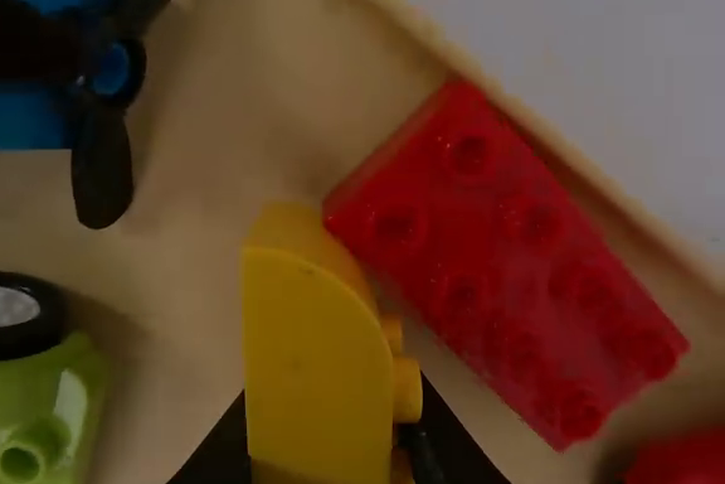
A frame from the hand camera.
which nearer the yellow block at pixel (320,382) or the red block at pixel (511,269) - the yellow block
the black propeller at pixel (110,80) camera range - 3 inches
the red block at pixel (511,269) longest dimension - 3 inches
